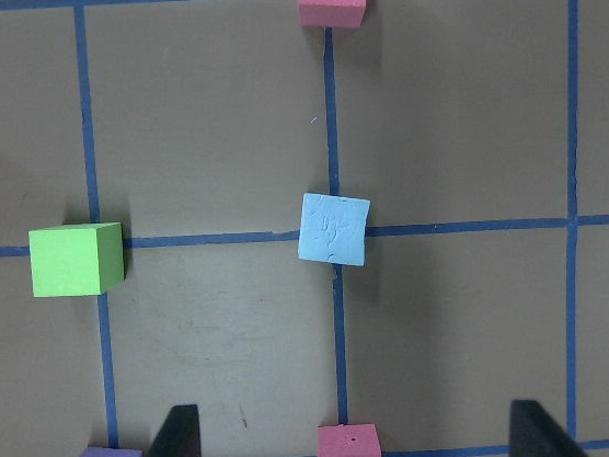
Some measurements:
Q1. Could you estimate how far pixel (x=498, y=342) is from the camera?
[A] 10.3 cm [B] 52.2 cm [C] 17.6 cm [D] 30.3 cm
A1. B

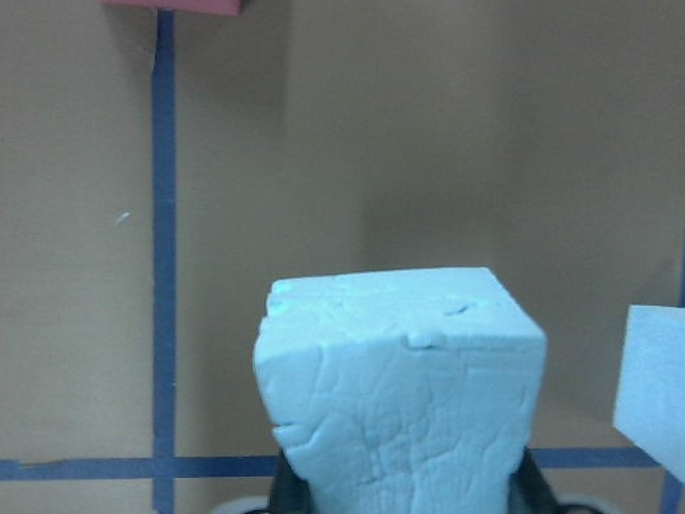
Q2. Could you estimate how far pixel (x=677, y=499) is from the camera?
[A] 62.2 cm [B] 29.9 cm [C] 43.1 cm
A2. B

